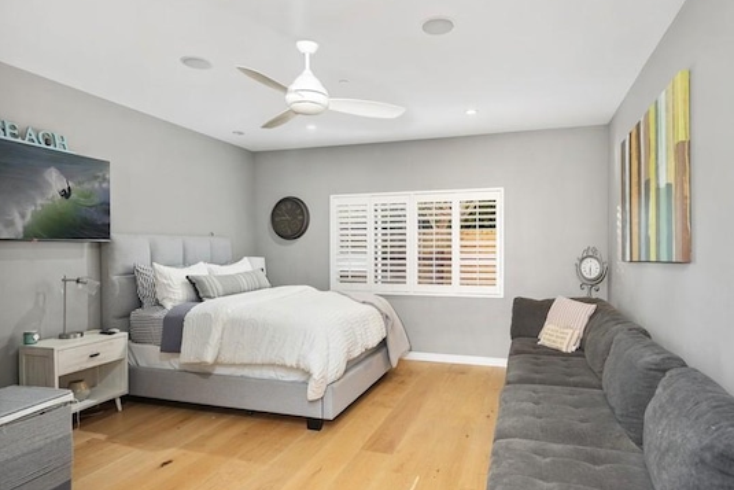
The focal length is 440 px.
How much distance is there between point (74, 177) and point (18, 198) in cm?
46

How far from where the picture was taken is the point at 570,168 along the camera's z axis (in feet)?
15.2

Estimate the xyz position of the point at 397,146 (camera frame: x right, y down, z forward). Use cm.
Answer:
(38, -120, 534)

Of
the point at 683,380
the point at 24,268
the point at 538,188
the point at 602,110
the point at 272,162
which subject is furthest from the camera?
the point at 272,162

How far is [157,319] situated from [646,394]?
11.7 ft

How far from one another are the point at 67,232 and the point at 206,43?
188cm

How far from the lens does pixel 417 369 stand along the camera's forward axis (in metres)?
4.82

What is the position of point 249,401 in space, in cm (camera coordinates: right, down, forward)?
(-91, 122, 346)

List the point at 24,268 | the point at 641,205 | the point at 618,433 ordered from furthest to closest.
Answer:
the point at 24,268
the point at 641,205
the point at 618,433

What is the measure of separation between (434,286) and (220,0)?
3665 mm

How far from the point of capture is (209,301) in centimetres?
381

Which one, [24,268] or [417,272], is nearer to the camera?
[24,268]

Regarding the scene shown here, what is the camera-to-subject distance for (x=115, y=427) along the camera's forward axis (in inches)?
135

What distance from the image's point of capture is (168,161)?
15.2 ft

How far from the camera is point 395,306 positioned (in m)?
5.34

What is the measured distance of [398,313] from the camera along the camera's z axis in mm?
5327

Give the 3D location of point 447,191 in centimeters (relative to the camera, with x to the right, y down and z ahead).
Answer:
(96, -63, 509)

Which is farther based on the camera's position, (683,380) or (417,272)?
(417,272)

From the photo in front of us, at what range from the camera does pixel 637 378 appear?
73.5 inches

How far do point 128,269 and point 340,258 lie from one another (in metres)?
2.40

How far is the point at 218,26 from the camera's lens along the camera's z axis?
8.63 ft

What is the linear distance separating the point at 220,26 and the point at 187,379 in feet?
8.69

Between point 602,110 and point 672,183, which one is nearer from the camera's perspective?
point 672,183
